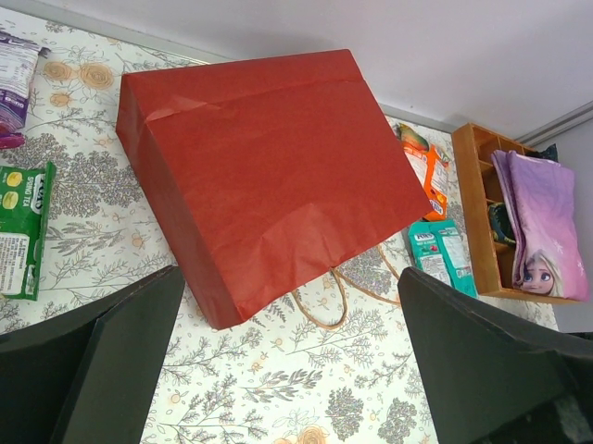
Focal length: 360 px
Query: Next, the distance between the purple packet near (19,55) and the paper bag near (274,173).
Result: about 30.9 centimetres
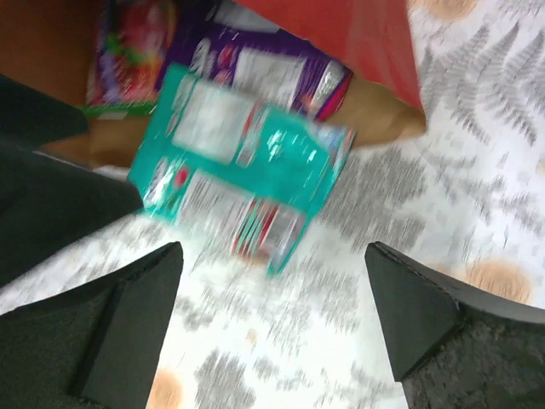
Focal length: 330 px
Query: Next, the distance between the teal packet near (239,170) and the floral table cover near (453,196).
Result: about 16.9 centimetres
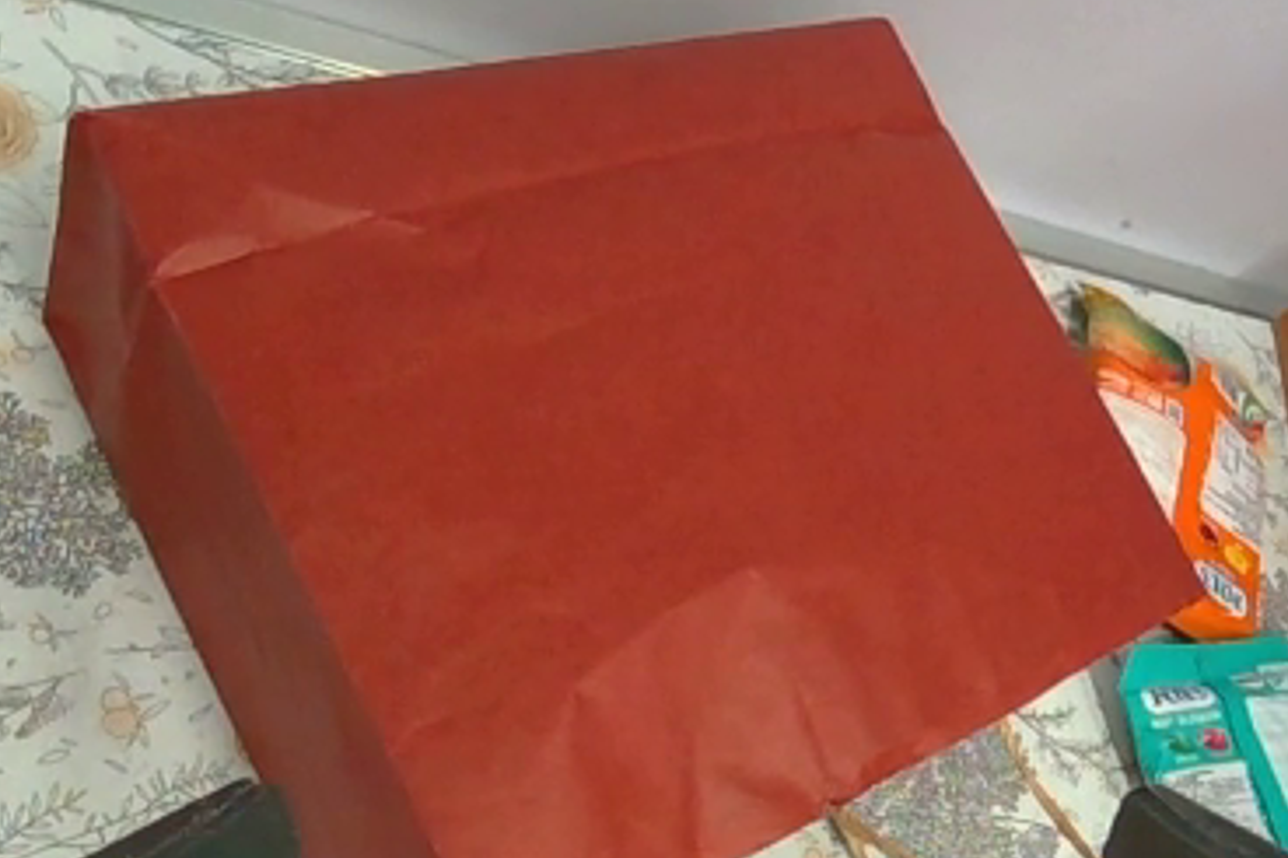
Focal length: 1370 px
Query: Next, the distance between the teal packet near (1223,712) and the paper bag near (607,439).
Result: about 36.9 centimetres
